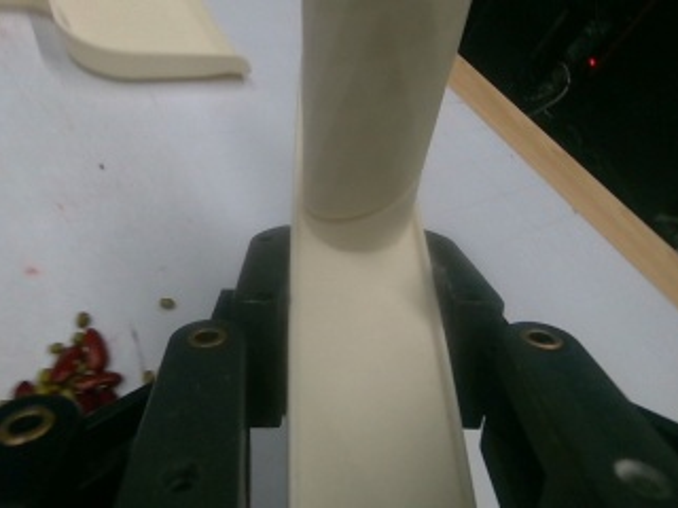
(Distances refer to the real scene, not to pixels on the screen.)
- distance between the point at column 13, row 164 and the point at column 354, row 271: 18 cm
- Euclidean the point at column 490, row 26–the point at column 335, row 456: 144 cm
- camera range to the point at column 342, row 286: 9 cm
- the point at column 668, row 102 z distance from camera: 145 cm
- depth excess of the point at column 490, row 26 over the point at column 13, row 164: 110 cm
- the point at column 378, row 405 depth value: 8 cm
- the point at column 335, row 456 depth value: 7 cm
